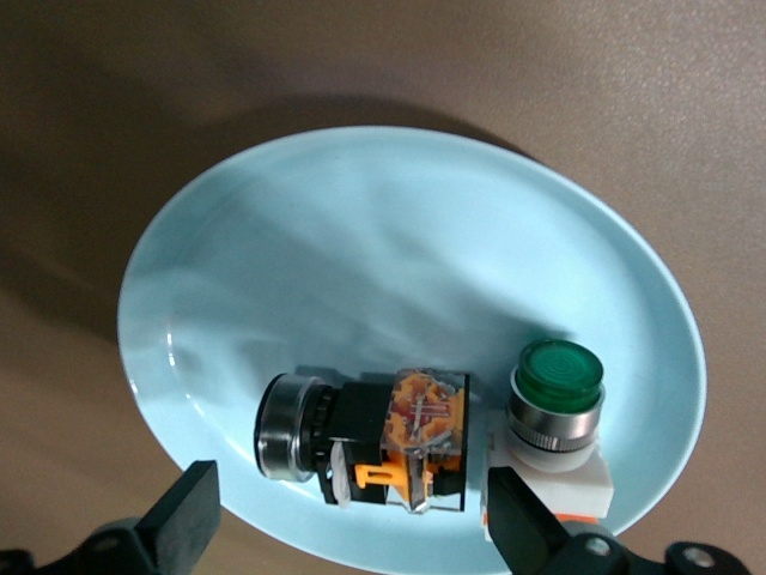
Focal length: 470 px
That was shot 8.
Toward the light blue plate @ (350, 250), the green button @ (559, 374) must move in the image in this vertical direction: up.
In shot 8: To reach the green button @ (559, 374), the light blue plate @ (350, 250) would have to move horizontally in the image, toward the right.
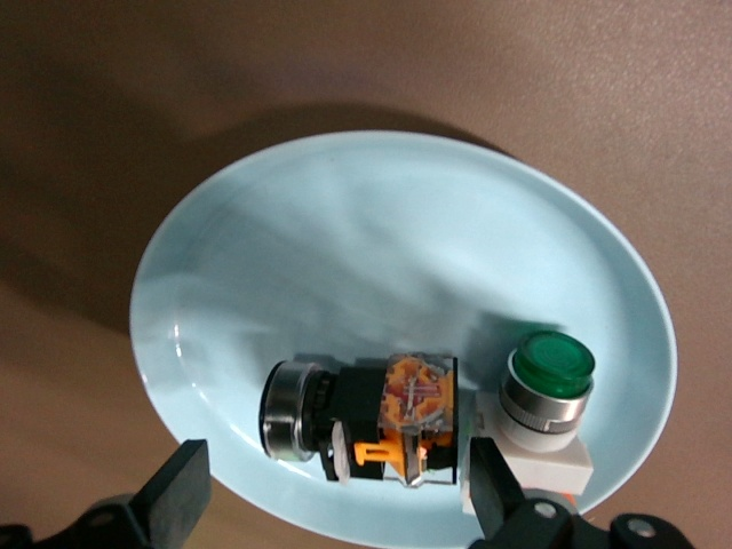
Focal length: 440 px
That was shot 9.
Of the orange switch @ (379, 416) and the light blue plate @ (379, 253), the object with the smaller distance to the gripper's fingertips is the orange switch.
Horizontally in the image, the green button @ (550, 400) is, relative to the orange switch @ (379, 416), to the right.
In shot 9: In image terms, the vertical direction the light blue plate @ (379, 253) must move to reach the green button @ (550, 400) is down.
